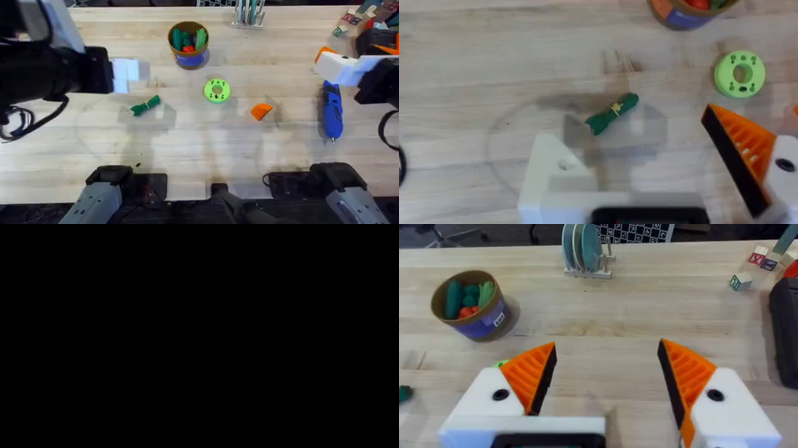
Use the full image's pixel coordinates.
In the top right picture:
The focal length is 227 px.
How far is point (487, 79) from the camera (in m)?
0.415
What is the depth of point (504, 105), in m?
0.412
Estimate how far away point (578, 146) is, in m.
0.412
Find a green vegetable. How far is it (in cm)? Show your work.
Location: (612, 114)
Endpoints: (590, 128), (638, 95)
Size in pixels = √((638 − 590)² + (128 − 95)²) = 58 px
Actual size ≈ 10.6 cm
Depth = focal length × actual size / size in pixels = 227 × 10.6 / 58 = 41.5 cm
